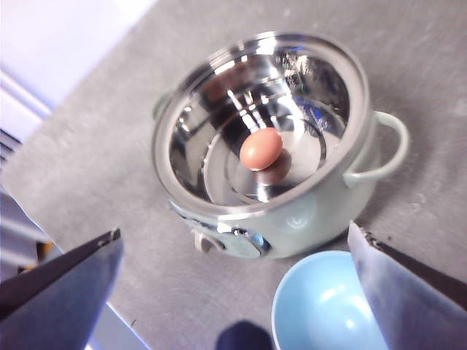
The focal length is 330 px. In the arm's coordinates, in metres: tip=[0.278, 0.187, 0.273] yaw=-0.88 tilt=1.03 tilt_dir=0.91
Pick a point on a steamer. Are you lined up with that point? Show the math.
Steamer: pixel (292, 219)
Spot straight below the gripper: (323, 340)
Error right in the image: about -0.001 m
Error up in the image: about 0.081 m
Image right, in the arm's axes = (cos(yaw), sin(yaw)) = (cos(-0.88), sin(-0.88)) = (0.637, -0.771)
Image up, in the arm's axes = (-sin(yaw), cos(yaw)) = (0.771, 0.637)
Move = error right * image right + error up * image up = -0.001 * (0.637, -0.771) + 0.081 * (0.771, 0.637) = (0.062, 0.052) m
Target = tip + move = (0.278, 0.187) + (0.062, 0.052) = (0.340, 0.239) m
Length of the move = sqrt(0.062^2 + 0.052^2) = 0.081 m
Lined up (within 0.02 m)? 0.081 >= 0.02, so no
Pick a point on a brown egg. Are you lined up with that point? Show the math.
Brown egg: pixel (260, 148)
Spot straight below the gripper: (323, 340)
Error right in the image: about -0.032 m
Error up in the image: about 0.187 m
Image right, in the arm's axes = (cos(yaw), sin(yaw)) = (cos(-0.88), sin(-0.88)) = (0.637, -0.771)
Image up, in the arm's axes = (-sin(yaw), cos(yaw)) = (0.771, 0.637)
Move = error right * image right + error up * image up = -0.032 * (0.637, -0.771) + 0.187 * (0.771, 0.637) = (0.124, 0.144) m
Target = tip + move = (0.278, 0.187) + (0.124, 0.144) = (0.402, 0.331) m
Length of the move = sqrt(0.124^2 + 0.144^2) = 0.190 m
Lined up (within 0.02 m)? 0.190 >= 0.02, so no
